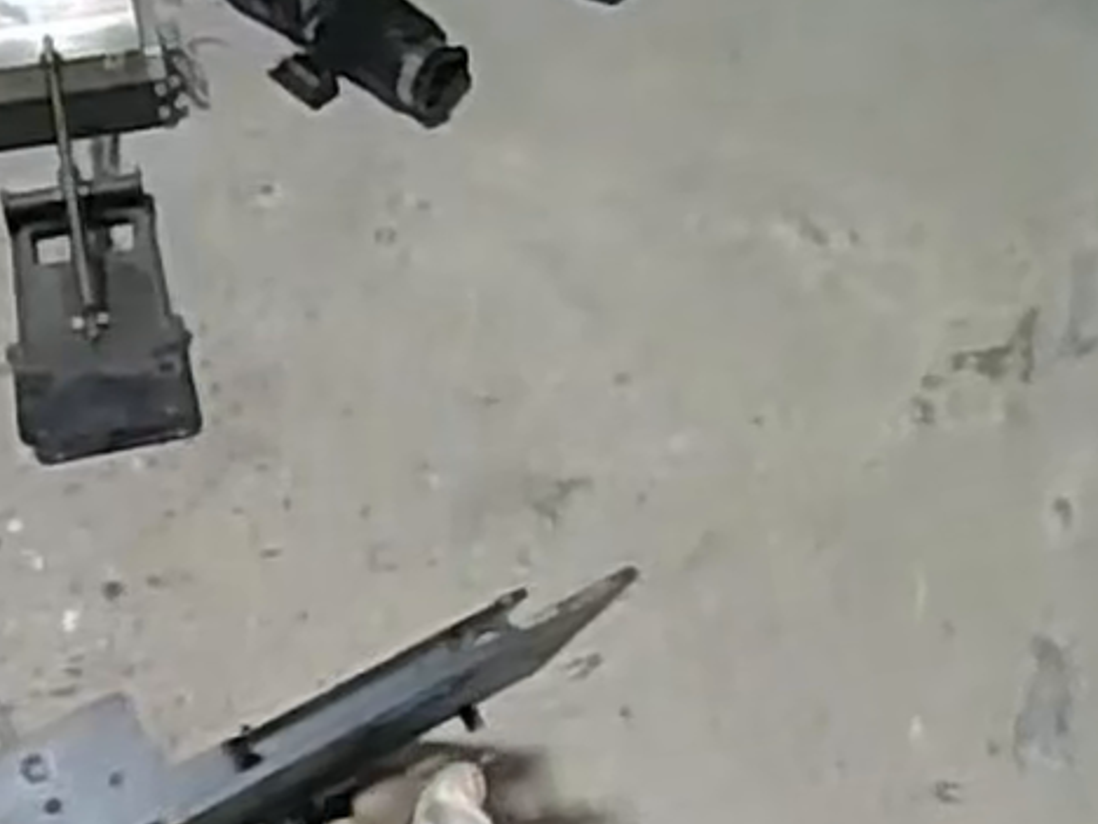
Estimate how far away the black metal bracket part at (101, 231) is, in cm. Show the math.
Opposite edges: (47, 44), (114, 453)
Physical size ≈ 27.1 cm
Size in the image = √((114 - 47)² + (453 - 44)²) = 414 px
Focal length ≈ 1720 px
Distance from the camera = focal length · physical size / size in the image = 1720 · 27.1 / 414 = 112.6 cm
